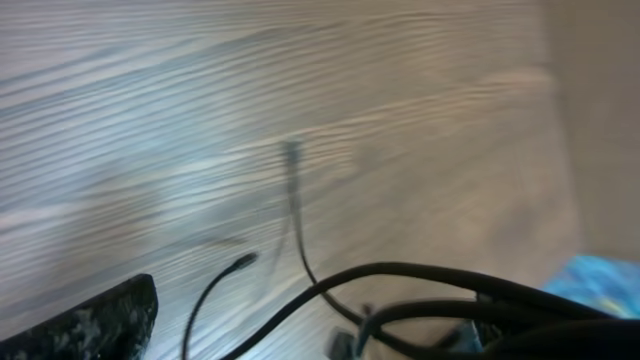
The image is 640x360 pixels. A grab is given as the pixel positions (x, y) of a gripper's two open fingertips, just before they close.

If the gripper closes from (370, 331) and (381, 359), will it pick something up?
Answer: No

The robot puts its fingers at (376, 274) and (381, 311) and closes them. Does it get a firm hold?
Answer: No

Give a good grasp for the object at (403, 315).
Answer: [[385, 299], [393, 329]]

